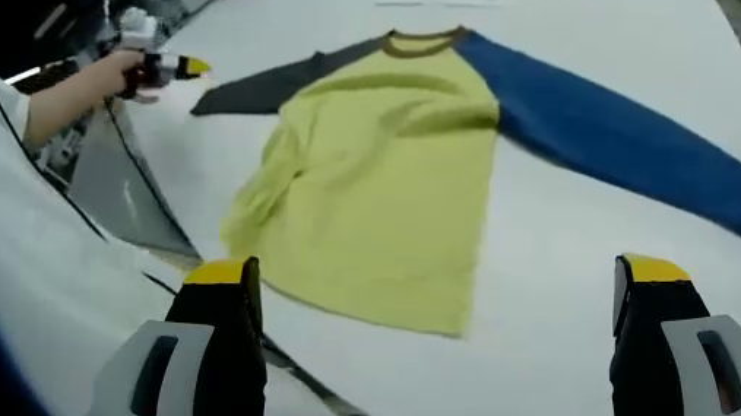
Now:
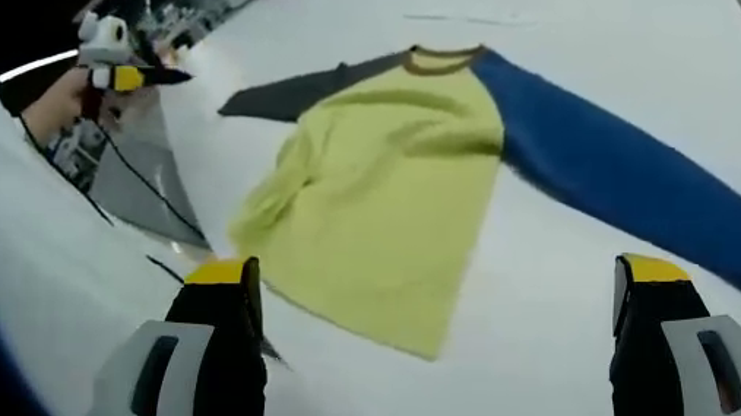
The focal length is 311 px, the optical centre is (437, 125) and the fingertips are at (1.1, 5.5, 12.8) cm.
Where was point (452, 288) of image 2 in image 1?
[467, 267]
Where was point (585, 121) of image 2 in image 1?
[574, 93]
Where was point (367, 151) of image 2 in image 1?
[360, 136]
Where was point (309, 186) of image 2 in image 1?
[299, 178]
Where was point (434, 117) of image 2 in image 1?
[423, 97]
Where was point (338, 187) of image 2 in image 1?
[329, 176]
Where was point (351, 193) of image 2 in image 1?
[345, 181]
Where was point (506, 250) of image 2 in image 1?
[517, 219]
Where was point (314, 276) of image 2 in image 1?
[319, 270]
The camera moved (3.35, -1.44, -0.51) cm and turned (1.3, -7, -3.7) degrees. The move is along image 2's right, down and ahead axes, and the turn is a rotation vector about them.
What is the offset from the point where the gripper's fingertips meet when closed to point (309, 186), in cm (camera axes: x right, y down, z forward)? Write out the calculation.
In image 1: (299, 178)
Lens distortion: small
With the camera's turn undone = (299, 178) rotated by (-1.3, 7, 3.7) degrees = (339, 175)
Parallax in x = 339 - 309 = 30 px
Pixels from centre = 339 - 437 = -98 px
Depth = (focal length * move right - pixels from centre * move ahead) / parallax = (311 * 3.35 - (-98) * (-0.51)) / 30 = (1041.85 - 49.98) / 30 = 991.87 / 30 = 33.1 cm
Right of the camera ≈ -14.7 cm
Down from the camera ≈ 7.0 cm
From the fingertips = (right, down, depth) - fingertips = (-14.7, 7.0, 33.1) - (1.1, 5.5, 12.8) = (-15.8, 1.5, 20.3) cm
Between the fingers? no
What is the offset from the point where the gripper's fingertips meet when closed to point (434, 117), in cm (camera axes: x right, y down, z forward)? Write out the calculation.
In image 1: (423, 97)
Lens distortion: small
With the camera's turn undone = (423, 97) rotated by (-1.3, 7, 3.7) degrees = (463, 104)
Parallax in x = 463 - 434 = 29 px
Pixels from centre = 463 - 437 = 26 px
Depth = (focal length * move right - pixels from centre * move ahead) / parallax = (311 * 3.35 - 26 * (-0.51)) / 29 = (1041.85 - (-13.26)) / 29 = 1055.11 / 29 = 36.4 cm
Right of the camera = (x - centre x) * depth / focal length = (434 - 437) * 36.4 / 311 = -0.4 cm
Down from the camera = (y - centre y) * depth / focal length = (117 - 125) * 36.4 / 311 = -0.9 cm
From the fingertips = (right, down, depth) - fingertips = (-0.4, -0.9, 36.4) - (1.1, 5.5, 12.8) = (-1.5, -6.4, 23.6) cm
Between the fingers? no
